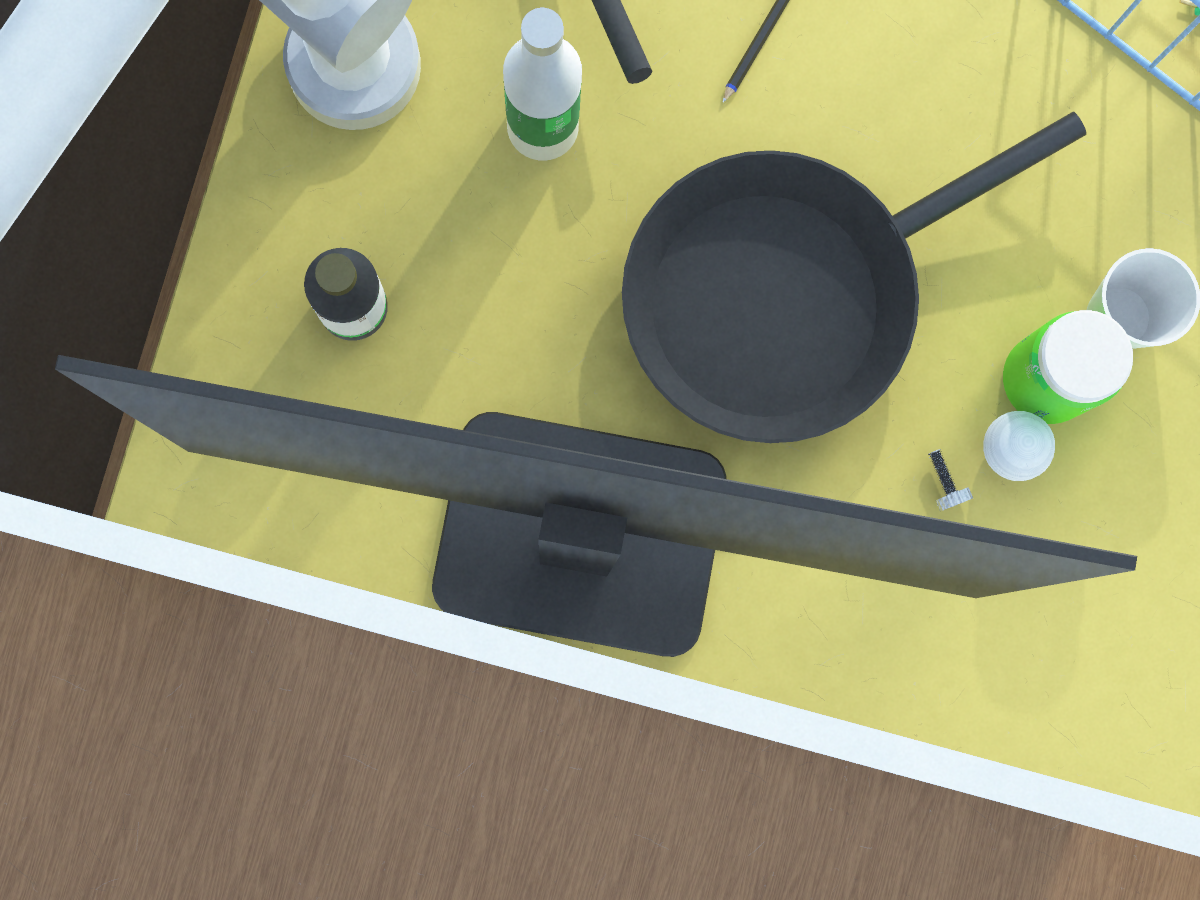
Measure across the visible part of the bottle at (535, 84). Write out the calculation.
True size: about 5.7 cm
Edges: (504, 84), (580, 84)
Size in pixels = 580 - 504 = 76 px
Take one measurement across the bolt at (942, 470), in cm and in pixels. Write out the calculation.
True size: about 4.7 cm
Edges: (935, 451), (956, 504)
Size in pixels = sqrt((956 - 935)^2 + (504 - 451)^2) = 57 px
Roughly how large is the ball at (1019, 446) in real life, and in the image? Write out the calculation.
True size: about 5.5 cm
Edges: (983, 446), (1054, 446)
Size in pixels = 1054 - 983 = 71 px
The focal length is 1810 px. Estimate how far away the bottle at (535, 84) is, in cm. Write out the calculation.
Depth = focal length * true size / size in pixels = 1810 * 5.7 / 76 = 135.8 cm
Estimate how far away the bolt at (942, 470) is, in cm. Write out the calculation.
Depth = focal length * true size / size in pixels = 1810 * 4.7 / 57 = 149.2 cm
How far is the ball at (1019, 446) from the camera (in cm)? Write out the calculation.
Depth = focal length * true size / size in pixels = 1810 * 5.5 / 71 = 140.2 cm
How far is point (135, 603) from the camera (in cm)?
221.0
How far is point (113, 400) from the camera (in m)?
1.074
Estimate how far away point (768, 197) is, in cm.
150.7
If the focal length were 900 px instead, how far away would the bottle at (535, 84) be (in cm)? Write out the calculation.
Depth = focal length * true size / size in pixels = 900 * 5.7 / 76 = 67.5 cm
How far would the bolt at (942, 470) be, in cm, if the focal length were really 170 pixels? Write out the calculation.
Depth = focal length * true size / size in pixels = 170 * 4.7 / 57 = 14.0 cm
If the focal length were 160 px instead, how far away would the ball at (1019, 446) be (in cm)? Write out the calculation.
Depth = focal length * true size / size in pixels = 160 * 5.5 / 71 = 12.4 cm
